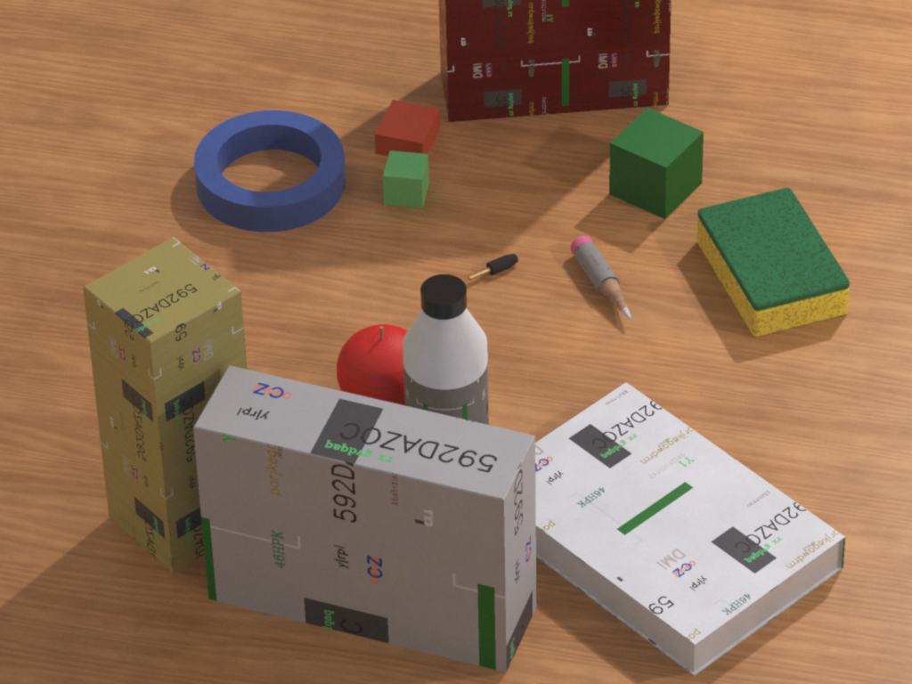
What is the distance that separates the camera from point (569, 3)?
2814 mm

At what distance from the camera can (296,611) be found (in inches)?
98.53

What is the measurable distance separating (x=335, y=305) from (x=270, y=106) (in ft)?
0.75

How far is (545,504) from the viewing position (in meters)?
2.54

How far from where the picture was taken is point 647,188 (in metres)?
2.79

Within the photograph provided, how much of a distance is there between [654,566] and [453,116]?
506mm

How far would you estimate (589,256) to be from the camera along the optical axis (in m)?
2.74

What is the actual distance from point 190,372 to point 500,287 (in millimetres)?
364

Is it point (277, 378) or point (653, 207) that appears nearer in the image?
point (277, 378)

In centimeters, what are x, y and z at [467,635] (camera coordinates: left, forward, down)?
(-0.7, 246.1, 18.6)

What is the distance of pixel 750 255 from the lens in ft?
8.91

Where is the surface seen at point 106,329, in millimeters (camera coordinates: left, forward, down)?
(221, 2444, -8)

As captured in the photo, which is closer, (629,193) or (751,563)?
(751,563)

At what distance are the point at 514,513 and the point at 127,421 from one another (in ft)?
0.88

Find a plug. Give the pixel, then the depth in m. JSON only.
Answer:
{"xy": [496, 265], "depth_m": 2.747}

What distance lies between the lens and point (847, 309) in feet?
8.90

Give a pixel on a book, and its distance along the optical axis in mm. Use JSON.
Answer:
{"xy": [672, 529], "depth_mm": 2523}

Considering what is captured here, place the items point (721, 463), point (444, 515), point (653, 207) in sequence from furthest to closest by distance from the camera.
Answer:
point (653, 207) → point (721, 463) → point (444, 515)

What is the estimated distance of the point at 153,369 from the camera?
2418 millimetres
